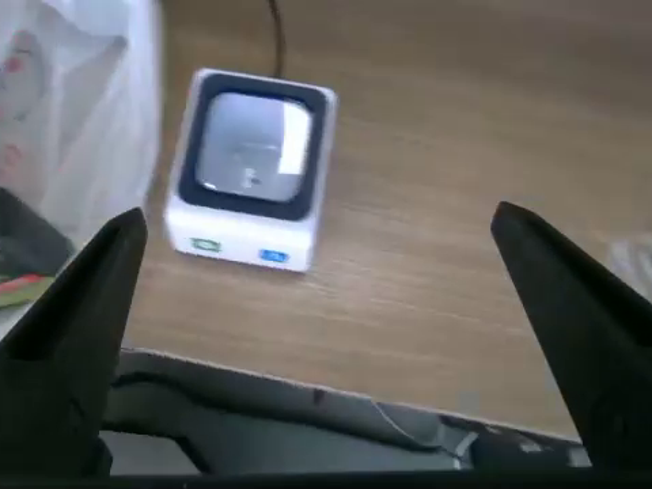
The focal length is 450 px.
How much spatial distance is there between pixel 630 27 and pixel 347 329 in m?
0.38

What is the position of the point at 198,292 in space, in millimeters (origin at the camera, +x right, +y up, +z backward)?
(-79, -30, -274)

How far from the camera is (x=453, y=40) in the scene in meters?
0.39

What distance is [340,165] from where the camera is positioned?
32.2 centimetres

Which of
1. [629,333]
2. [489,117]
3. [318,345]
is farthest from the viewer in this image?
[489,117]

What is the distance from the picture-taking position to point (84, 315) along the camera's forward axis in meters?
0.08

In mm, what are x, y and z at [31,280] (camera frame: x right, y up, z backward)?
(-154, -19, -221)

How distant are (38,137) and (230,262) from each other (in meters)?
0.16

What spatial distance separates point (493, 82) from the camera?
372mm

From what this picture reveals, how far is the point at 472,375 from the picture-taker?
0.923 ft

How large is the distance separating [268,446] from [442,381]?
2.466 feet

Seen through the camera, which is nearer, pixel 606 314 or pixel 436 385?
pixel 606 314

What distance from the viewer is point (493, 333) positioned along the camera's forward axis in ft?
0.96

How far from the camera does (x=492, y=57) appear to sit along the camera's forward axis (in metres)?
0.38

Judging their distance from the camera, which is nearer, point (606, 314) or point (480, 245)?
point (606, 314)

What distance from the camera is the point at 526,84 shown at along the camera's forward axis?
1.235 feet

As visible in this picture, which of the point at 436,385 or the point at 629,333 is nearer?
the point at 629,333

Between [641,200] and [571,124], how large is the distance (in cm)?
7.5

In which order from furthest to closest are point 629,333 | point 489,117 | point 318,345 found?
point 489,117, point 318,345, point 629,333

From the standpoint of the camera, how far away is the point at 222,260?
28.5 cm

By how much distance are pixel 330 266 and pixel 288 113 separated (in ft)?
0.33

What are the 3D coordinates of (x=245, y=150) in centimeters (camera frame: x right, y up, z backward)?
(-4.7, 5.5, -25.9)

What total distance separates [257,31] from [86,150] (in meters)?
0.17
